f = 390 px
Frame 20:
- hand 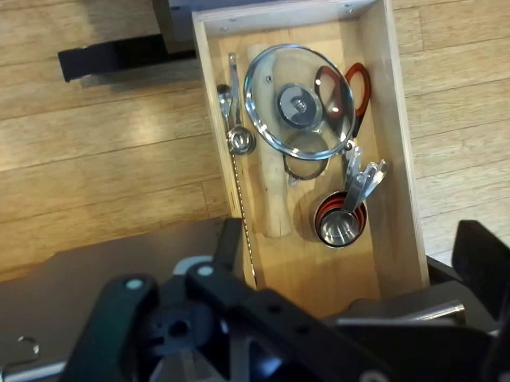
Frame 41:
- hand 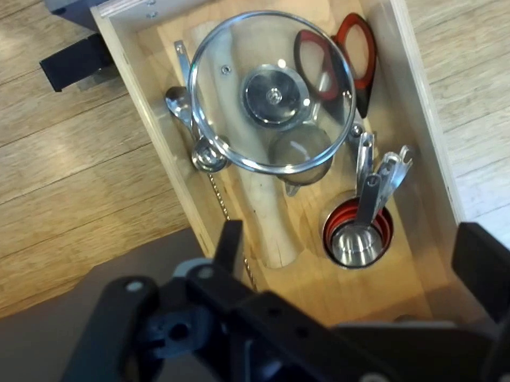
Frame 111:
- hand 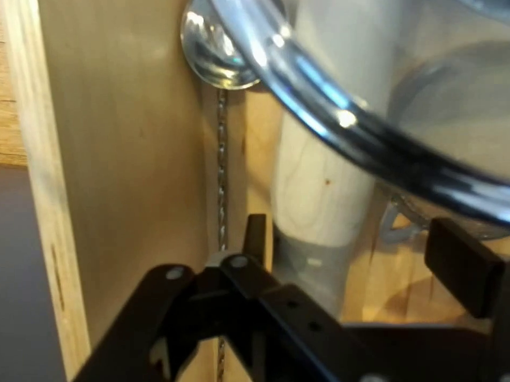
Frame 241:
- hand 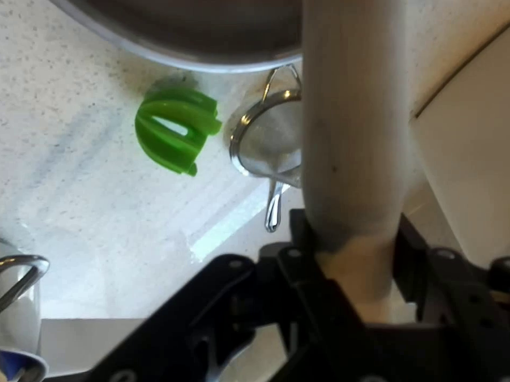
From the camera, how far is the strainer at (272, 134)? 35 centimetres
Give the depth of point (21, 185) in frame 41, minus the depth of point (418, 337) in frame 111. 104 centimetres
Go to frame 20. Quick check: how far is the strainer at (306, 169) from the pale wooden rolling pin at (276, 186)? 6 centimetres
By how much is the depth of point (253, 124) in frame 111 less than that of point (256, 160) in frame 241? 19 centimetres
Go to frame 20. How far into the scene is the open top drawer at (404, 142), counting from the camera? 55 centimetres
